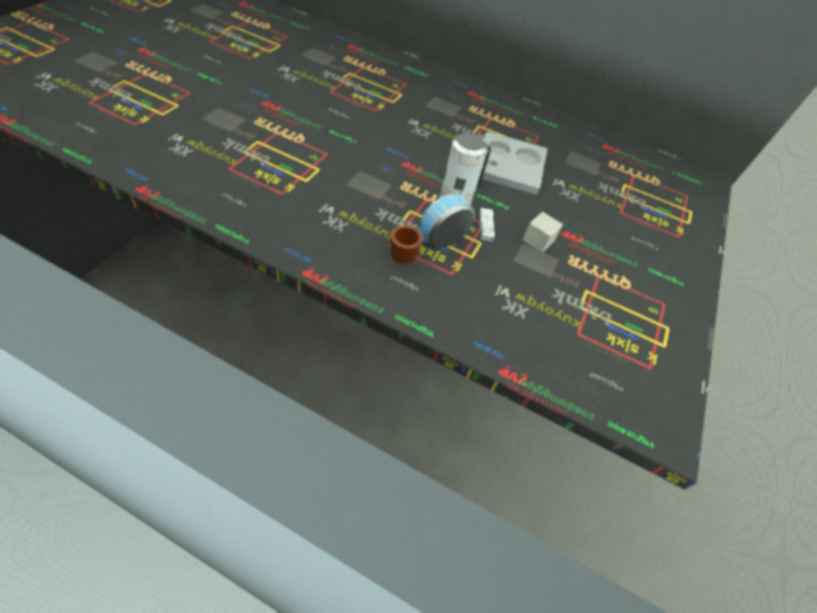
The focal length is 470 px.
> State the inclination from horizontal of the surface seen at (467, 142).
1°
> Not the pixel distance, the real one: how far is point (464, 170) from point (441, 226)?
98 mm
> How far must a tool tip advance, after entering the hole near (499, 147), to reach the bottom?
13 mm
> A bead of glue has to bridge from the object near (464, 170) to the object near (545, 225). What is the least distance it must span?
104 mm
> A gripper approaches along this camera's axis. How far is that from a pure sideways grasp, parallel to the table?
53°
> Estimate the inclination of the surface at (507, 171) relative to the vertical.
89°
